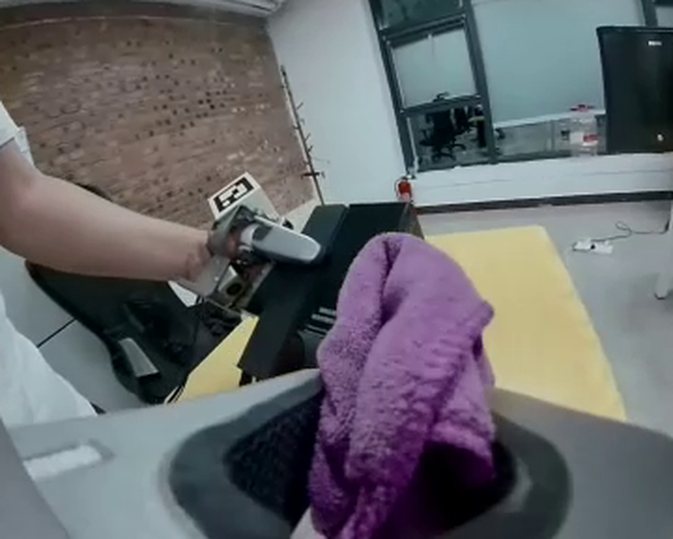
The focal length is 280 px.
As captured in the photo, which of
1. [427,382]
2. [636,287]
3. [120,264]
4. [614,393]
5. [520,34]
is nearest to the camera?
[427,382]

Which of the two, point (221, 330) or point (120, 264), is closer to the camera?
point (120, 264)

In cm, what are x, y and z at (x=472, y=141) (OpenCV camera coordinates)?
(126.6, -120.5, 232.5)

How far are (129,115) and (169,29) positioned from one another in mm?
794

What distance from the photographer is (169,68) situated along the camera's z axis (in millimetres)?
1686

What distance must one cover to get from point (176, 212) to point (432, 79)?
8.119ft

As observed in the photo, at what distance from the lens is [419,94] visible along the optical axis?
2344mm

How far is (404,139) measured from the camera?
2587mm

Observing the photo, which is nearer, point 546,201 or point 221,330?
point 221,330

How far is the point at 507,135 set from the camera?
2.14 metres

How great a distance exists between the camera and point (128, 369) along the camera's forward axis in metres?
0.87

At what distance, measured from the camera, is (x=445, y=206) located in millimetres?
2521

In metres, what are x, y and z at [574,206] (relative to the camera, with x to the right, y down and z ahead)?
(1.997, -0.494, 1.868)

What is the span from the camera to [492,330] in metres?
0.35

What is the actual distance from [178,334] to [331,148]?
95.35 inches

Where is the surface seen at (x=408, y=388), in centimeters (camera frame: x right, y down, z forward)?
(1.8, 3.2, 7.2)

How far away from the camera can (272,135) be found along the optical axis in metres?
2.60

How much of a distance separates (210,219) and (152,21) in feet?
5.20

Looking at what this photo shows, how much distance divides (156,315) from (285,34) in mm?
2911

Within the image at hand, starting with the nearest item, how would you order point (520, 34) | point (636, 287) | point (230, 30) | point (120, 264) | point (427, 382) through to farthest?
point (427, 382)
point (120, 264)
point (636, 287)
point (520, 34)
point (230, 30)

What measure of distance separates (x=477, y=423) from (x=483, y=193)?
2.66m

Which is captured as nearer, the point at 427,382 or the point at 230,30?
the point at 427,382

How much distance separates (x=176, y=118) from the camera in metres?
1.82
